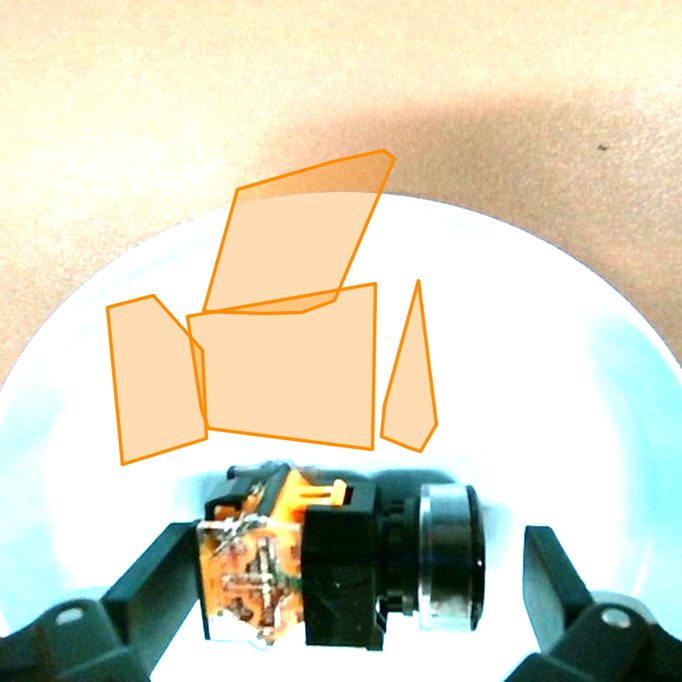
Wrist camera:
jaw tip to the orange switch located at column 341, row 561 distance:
0.04 metres
